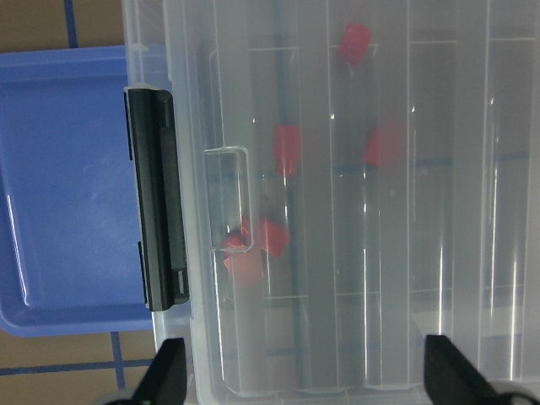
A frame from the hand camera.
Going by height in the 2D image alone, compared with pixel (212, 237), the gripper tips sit lower.
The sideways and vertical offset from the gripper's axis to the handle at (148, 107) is 11 centimeters left and 11 centimeters up.
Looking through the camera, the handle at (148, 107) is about 30 centimeters away.
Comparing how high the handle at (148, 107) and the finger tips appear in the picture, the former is higher.
